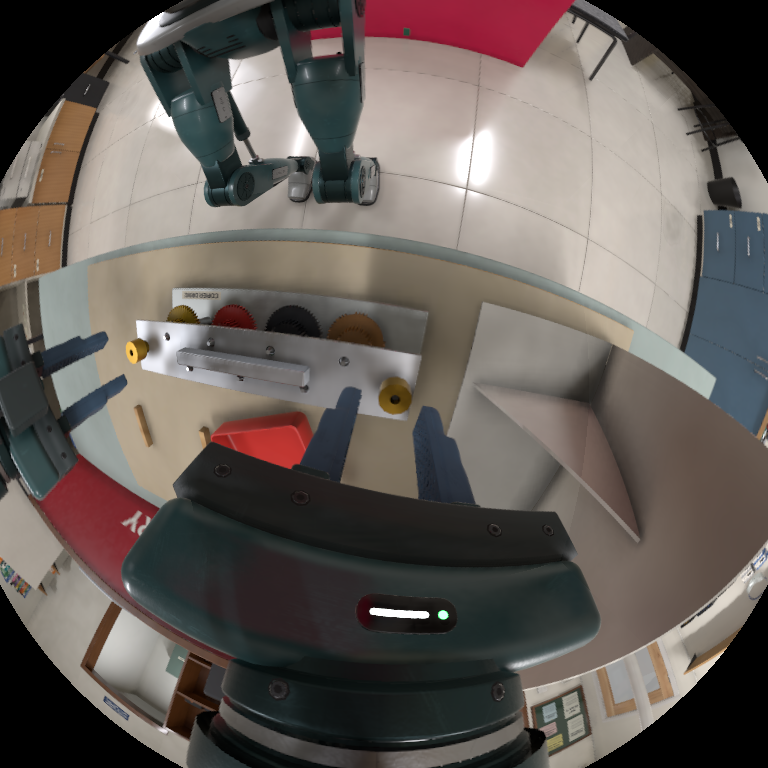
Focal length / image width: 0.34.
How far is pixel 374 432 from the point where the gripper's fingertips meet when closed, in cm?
14.7

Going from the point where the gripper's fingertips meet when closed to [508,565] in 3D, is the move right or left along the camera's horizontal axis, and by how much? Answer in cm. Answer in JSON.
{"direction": "right", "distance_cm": 2.9}

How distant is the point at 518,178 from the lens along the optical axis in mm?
723

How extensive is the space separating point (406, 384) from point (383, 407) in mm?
21

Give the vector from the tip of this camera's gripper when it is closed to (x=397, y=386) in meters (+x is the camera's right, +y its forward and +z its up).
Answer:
(0.006, 0.011, 0.015)

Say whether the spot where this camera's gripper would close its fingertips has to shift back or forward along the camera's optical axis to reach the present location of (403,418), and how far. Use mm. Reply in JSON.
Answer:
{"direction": "forward", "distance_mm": 43}

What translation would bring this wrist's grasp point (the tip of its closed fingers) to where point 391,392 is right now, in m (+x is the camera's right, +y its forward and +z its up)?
(0.002, 0.013, 0.011)

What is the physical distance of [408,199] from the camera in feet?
2.63

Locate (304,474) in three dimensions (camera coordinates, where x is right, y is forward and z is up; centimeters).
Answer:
(-2.0, 6.2, -2.3)

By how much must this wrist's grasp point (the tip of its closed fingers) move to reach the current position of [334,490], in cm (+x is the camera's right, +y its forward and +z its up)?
(-1.5, -9.2, -1.0)

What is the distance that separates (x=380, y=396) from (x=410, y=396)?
0.02 metres

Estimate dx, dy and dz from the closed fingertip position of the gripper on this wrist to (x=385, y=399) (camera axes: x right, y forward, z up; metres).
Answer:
(-0.002, 0.015, 0.006)

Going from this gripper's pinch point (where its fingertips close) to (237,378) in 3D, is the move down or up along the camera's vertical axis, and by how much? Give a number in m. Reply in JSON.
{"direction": "up", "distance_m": 0.021}

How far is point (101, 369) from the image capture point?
279mm

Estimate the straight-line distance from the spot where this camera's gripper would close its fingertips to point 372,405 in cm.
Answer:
4.1

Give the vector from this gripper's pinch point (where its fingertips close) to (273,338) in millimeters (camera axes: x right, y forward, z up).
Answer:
(-82, 22, 49)

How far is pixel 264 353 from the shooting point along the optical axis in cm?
17.8

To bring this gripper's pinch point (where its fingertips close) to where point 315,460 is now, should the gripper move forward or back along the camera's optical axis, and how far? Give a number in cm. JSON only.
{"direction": "back", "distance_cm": 6.8}

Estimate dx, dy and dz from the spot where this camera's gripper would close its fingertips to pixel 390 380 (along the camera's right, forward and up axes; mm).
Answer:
(2, 17, 18)

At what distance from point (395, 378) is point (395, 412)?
0.02 m
